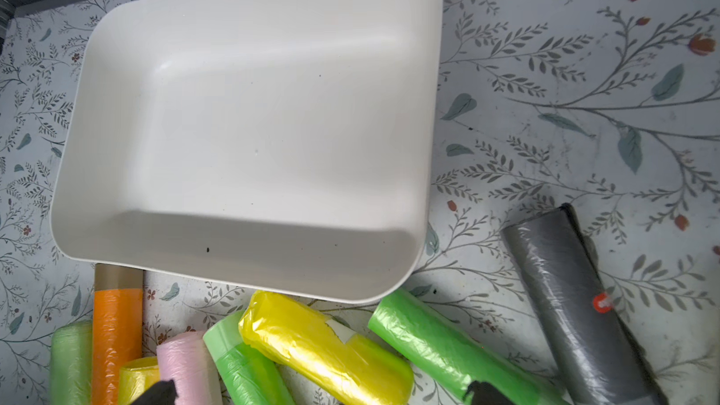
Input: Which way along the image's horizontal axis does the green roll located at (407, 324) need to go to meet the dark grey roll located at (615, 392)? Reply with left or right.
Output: right
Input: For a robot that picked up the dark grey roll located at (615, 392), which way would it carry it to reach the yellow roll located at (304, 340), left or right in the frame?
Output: left
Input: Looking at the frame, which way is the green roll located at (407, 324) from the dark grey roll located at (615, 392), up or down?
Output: up
